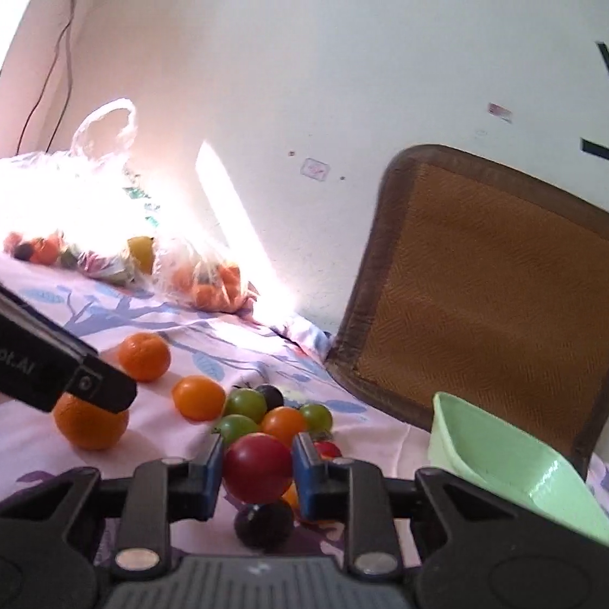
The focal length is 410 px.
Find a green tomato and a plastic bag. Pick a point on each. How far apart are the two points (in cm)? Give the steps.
Green tomato: at (245, 403), depth ≈ 27.1 cm
Plastic bag: at (197, 275), depth ≈ 47.5 cm
Offset in the image plane ≈ 13.9 cm
Depth offset = 47.5 - 27.1 = 20.4 cm
Straight-line distance = √(offset in the image plane² + depth offset²) = √(13.9² + 20.4²) = 24.7 cm
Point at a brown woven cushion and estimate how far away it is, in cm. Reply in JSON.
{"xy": [502, 292], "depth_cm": 41.6}
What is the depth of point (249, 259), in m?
0.557
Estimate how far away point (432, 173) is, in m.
0.421
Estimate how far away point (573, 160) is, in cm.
35.0
